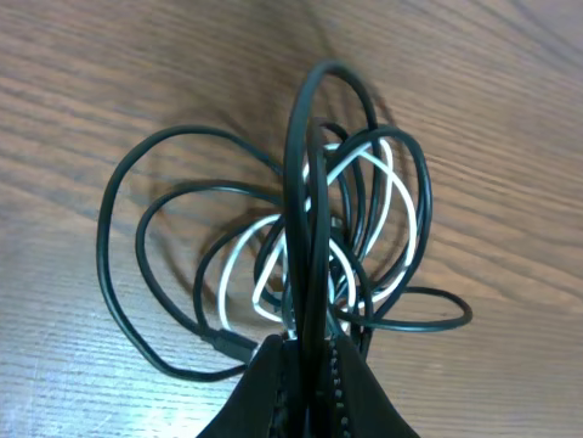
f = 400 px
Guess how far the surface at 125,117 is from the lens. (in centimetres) About 22.7 centimetres.
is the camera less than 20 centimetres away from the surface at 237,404 Yes.
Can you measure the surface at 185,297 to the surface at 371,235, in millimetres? About 122 millimetres.
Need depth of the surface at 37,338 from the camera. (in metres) About 0.215 metres.
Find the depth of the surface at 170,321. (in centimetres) About 23.2 centimetres.
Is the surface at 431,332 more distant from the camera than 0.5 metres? No.
